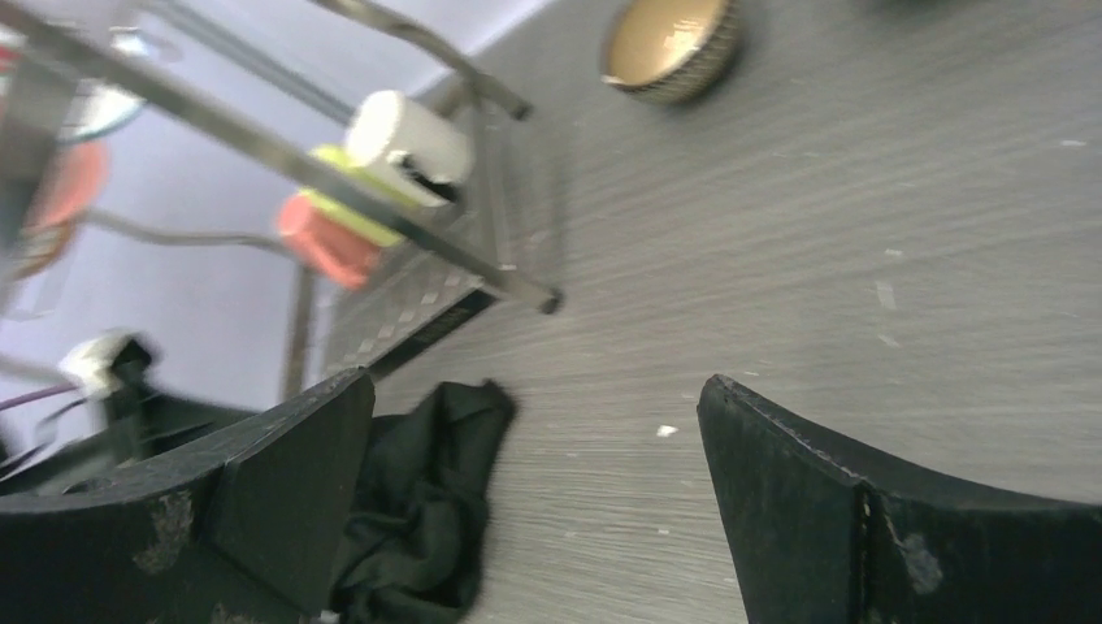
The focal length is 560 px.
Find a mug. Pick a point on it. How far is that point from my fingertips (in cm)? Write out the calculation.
Where the fingertips would meet: at (532, 387), depth ≈ 14.9 cm
Mug: at (342, 254), depth ≈ 63.9 cm
Ahead = object depth - fingertip depth = 63.9 - 14.9 = 49.0 cm
Right of the fingertips ≈ -22.7 cm
Down from the fingertips ≈ -9.2 cm
Distance = sqrt(ahead^2 + right^2 + down^2) = sqrt(49.0^2 + (-22.7)^2 + (-9.2)^2) = 54.8 cm
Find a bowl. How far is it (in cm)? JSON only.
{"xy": [649, 39], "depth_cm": 45.6}
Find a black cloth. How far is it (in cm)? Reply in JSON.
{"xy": [411, 575], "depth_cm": 40.7}
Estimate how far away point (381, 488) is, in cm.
49.0
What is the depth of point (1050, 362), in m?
0.247
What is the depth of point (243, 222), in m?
0.840
